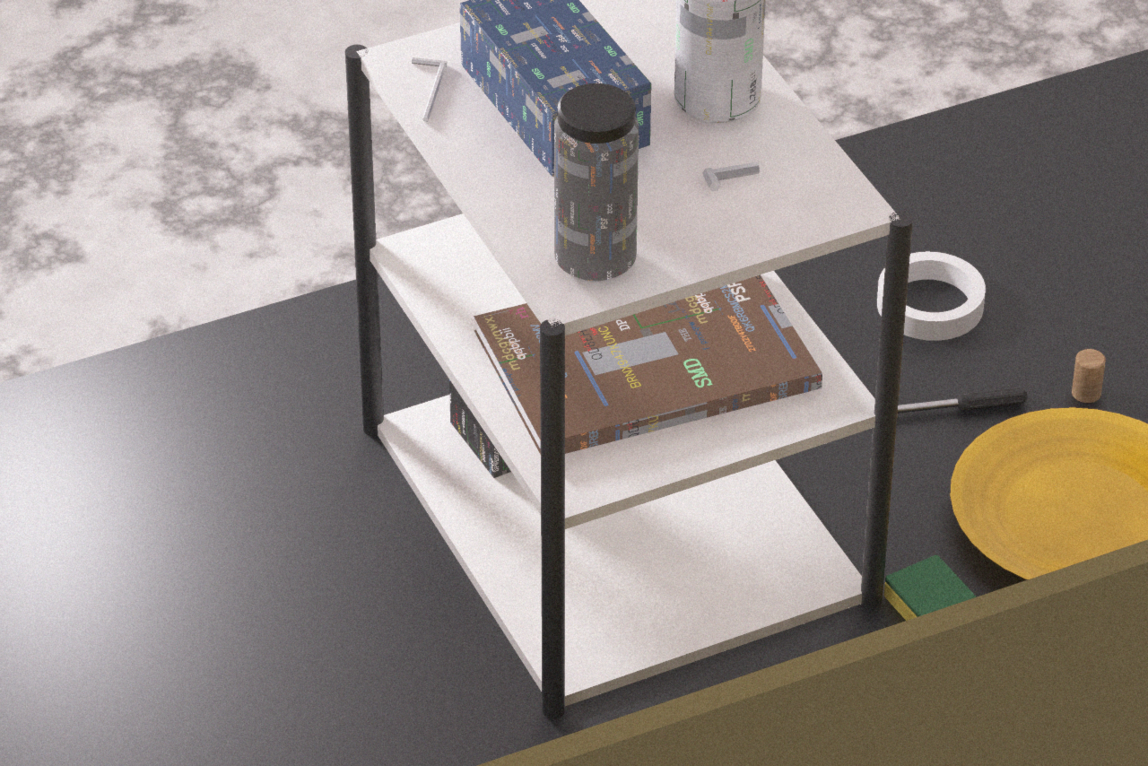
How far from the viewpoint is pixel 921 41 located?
5.390 metres

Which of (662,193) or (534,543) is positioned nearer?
(662,193)

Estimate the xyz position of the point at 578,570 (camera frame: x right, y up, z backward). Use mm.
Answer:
(4, -164, -3301)

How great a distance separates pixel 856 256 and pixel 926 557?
0.411 metres

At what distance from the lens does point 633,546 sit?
332.4 cm

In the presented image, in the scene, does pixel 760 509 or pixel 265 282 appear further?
pixel 265 282

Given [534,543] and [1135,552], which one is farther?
[534,543]

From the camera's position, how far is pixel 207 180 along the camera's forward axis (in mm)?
5155

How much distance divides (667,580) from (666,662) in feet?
0.315

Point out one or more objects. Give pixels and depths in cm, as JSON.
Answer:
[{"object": "book", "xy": [656, 363], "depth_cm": 316.3}, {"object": "hex key", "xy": [728, 173], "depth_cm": 303.5}]

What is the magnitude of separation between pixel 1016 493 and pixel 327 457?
62.1cm

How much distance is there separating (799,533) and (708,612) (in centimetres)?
12.8

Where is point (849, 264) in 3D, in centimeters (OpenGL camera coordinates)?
(26.5, 11.4, -362.8)

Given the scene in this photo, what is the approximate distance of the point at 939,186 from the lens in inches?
146.29

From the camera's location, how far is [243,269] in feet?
16.459

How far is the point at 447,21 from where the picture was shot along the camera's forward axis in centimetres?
542.4

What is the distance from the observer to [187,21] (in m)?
5.423

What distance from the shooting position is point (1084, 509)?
3.372m
